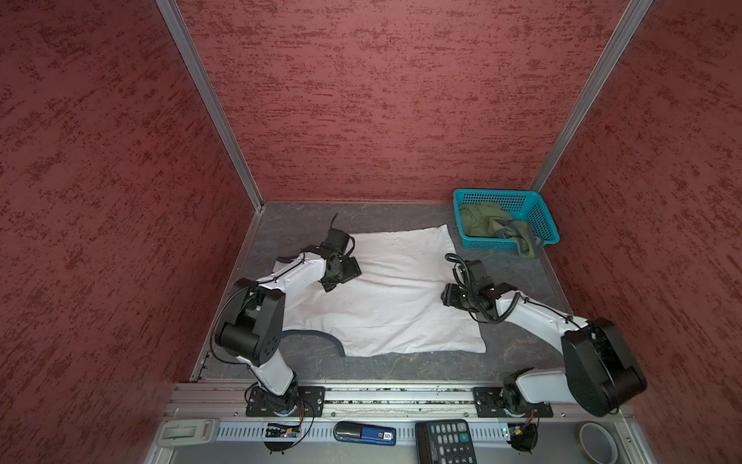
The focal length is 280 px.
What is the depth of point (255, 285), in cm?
50.0
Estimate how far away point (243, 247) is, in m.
1.152
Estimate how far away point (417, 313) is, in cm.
91.3
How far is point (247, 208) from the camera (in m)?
1.204
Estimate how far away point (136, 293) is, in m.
0.648
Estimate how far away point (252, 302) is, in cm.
52.0
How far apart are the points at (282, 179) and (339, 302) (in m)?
0.586
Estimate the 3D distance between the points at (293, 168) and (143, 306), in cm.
67.0
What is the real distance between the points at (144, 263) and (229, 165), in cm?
50.3
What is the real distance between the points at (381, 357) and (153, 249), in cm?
66.7
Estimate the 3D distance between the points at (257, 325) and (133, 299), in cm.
39.6
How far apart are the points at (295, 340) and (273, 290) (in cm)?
44.1
